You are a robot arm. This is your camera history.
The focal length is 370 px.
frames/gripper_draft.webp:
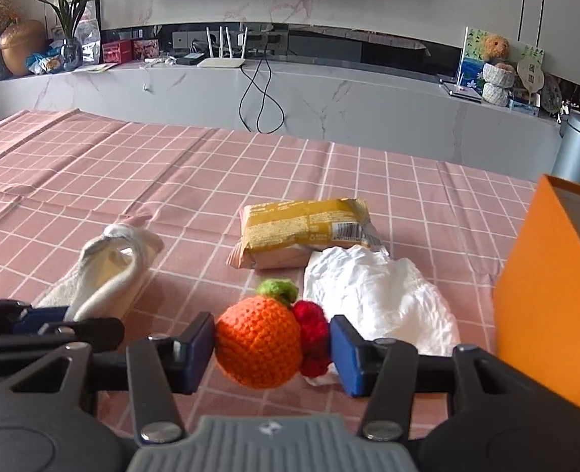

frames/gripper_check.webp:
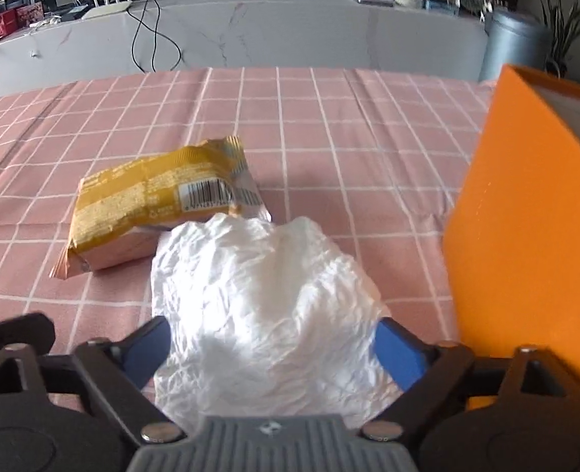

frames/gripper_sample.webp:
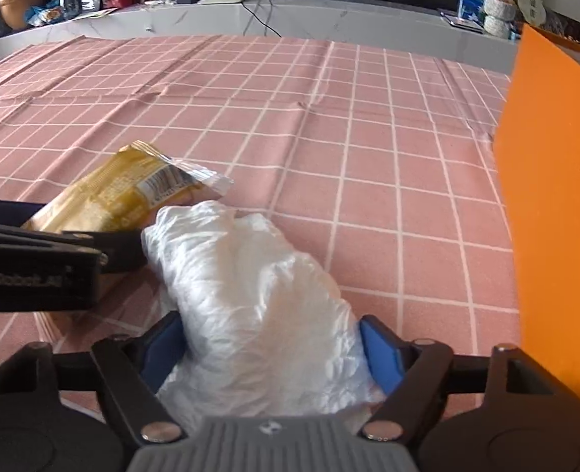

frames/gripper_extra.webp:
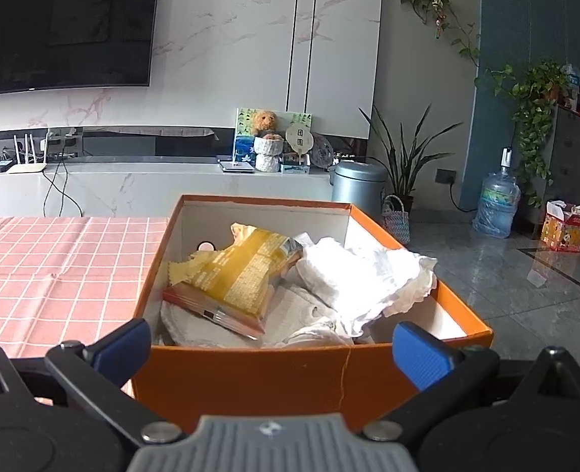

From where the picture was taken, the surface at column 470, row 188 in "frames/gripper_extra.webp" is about 234.6 centimeters away.
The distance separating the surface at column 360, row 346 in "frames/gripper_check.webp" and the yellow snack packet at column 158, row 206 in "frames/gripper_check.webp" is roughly 11.8 centimeters.
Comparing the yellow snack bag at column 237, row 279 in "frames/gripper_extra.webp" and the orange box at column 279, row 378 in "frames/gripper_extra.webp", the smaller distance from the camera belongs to the orange box.
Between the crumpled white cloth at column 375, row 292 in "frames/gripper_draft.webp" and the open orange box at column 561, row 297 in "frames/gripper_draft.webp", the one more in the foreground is the open orange box.
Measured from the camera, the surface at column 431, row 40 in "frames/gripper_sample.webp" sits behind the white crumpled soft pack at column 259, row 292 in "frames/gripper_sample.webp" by 114.0 centimeters.
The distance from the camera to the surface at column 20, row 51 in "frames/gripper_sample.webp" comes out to 62.8 centimeters.
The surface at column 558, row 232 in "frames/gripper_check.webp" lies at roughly 9.8 centimeters from the camera.
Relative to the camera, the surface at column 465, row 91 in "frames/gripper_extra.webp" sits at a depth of 211.1 centimeters.
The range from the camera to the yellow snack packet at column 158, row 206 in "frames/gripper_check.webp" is 18.3 centimeters.
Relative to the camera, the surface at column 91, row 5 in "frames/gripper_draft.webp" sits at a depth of 155.5 centimeters.
